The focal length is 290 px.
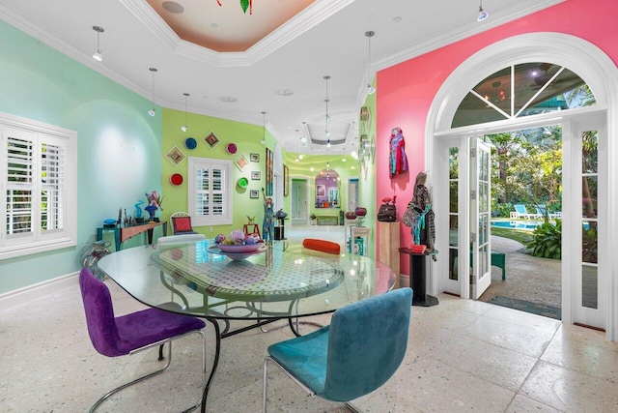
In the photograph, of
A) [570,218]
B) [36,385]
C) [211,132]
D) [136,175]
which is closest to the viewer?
[36,385]

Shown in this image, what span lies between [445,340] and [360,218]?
288cm

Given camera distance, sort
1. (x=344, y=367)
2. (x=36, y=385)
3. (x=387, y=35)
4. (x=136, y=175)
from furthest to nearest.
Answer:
(x=136, y=175), (x=387, y=35), (x=36, y=385), (x=344, y=367)

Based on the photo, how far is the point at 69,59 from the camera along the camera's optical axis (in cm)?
380

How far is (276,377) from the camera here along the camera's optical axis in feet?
6.46

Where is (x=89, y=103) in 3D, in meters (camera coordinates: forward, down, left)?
(4.13, -1.46, 3.10)

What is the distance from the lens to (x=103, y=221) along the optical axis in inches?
173

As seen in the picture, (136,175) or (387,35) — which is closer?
(387,35)

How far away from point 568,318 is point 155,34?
5.40m

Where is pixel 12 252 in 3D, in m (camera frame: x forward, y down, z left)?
(3.15, 0.50, 3.19)

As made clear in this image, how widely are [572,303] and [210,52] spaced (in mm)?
5246

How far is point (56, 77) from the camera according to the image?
3633 millimetres

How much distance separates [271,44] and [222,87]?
1763 mm

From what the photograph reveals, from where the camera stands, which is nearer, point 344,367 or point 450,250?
point 344,367

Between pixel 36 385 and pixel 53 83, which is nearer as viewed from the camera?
pixel 36 385

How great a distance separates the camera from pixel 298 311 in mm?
1250

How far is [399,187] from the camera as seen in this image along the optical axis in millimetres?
3947

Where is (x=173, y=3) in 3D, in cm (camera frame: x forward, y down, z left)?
(335, -232, 155)

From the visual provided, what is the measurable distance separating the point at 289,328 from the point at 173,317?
45.6 inches

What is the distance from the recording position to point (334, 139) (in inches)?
414

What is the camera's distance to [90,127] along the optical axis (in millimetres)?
4148

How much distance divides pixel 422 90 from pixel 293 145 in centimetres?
769

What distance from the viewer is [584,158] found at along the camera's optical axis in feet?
9.00
